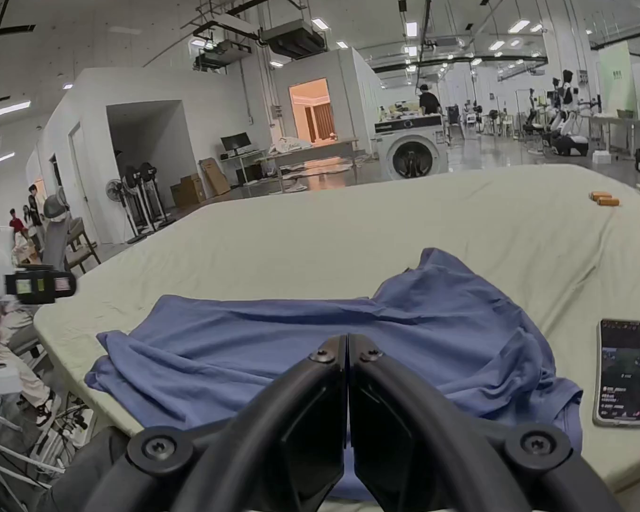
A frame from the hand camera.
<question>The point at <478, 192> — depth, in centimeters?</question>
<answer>72.2 cm from the camera.</answer>
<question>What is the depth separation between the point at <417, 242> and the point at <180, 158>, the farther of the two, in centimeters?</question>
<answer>Close to 480.3 cm.</answer>
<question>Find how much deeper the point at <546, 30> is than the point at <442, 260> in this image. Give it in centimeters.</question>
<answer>The point at <546, 30> sits 275.0 cm further back.</answer>
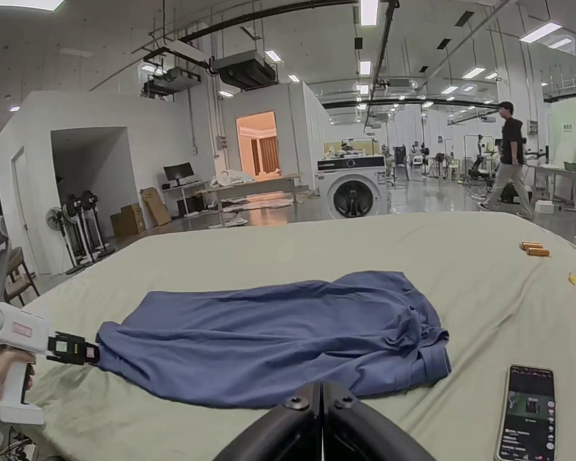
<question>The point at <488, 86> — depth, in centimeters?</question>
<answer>601.6 cm from the camera.</answer>
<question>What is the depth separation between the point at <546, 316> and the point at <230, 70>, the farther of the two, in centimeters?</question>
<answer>Close to 530.0 cm.</answer>
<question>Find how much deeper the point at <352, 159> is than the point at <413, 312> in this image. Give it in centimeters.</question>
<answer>The point at <352, 159> sits 182.0 cm further back.</answer>
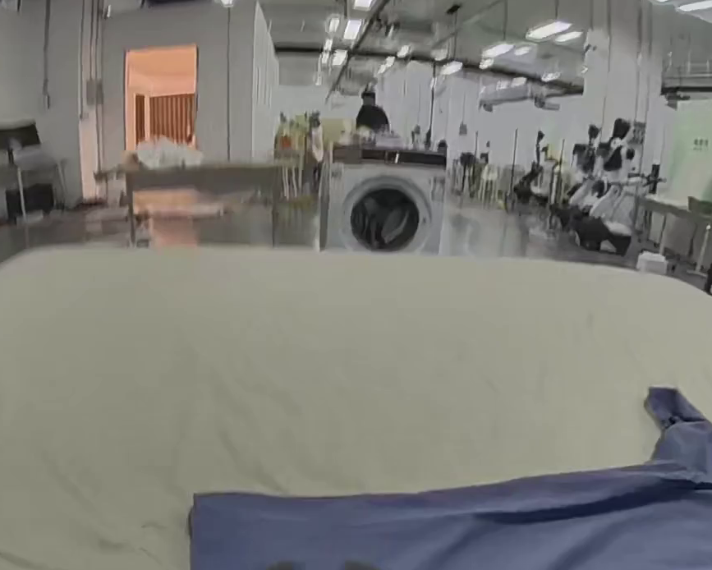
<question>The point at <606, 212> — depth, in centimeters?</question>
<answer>491.9 cm from the camera.</answer>
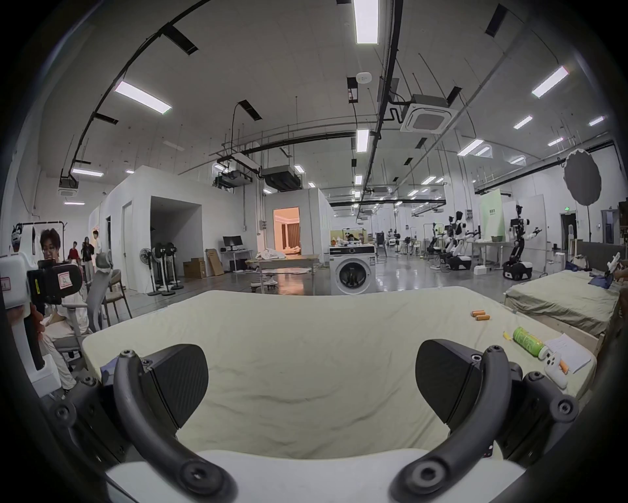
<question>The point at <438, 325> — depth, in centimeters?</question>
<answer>61.9 cm from the camera.</answer>
